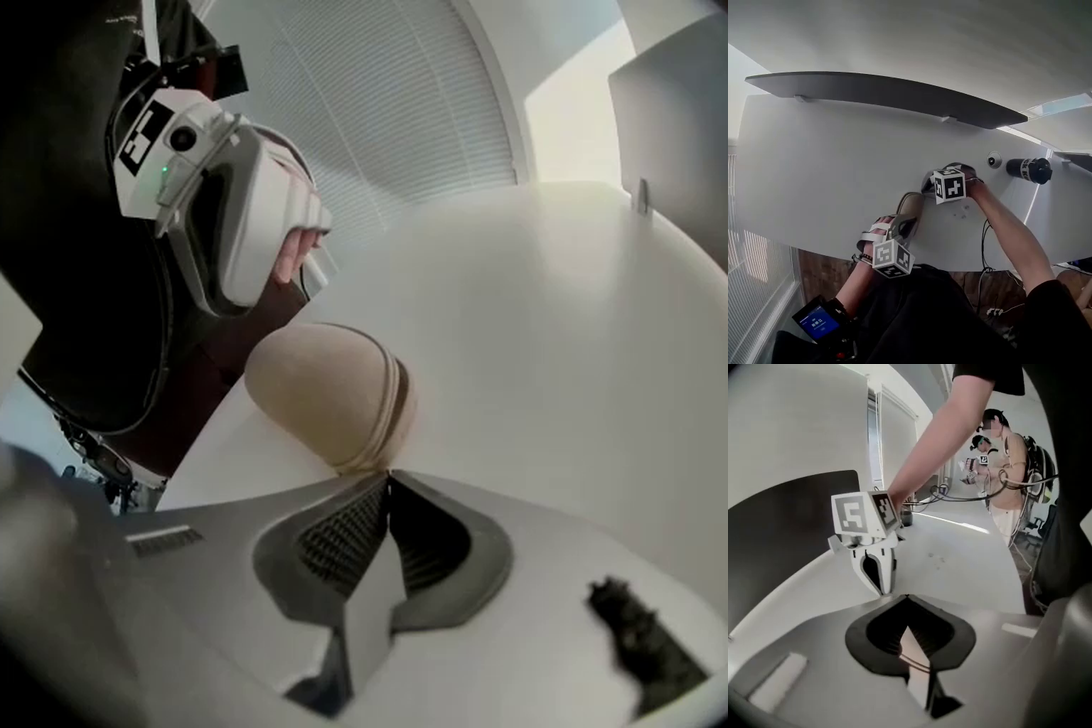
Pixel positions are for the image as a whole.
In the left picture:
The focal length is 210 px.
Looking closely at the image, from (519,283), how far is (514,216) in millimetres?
254

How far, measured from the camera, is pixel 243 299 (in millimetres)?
105

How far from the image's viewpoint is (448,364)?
0.165 metres

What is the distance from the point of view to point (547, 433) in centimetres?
9.3

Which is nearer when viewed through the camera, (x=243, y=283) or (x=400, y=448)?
(x=243, y=283)

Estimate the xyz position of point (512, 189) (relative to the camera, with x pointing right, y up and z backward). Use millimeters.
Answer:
(412, 509, -424)

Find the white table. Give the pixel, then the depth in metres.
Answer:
(577, 356), 0.107 metres

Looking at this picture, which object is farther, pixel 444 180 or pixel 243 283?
pixel 444 180

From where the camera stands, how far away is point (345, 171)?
2.228 feet

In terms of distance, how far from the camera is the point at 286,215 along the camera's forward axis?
103 mm

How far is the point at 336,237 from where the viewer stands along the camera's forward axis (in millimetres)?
943

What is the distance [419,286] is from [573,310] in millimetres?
186

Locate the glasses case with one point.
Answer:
(326,391)

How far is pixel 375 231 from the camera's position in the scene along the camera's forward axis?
829mm

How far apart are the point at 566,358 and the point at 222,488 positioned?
0.341 meters

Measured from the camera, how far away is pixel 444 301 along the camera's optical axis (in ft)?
0.739

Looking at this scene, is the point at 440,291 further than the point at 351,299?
No

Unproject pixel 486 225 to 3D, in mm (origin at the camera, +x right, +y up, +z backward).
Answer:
(223, 261, -318)

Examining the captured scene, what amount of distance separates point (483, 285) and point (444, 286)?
4.9 cm
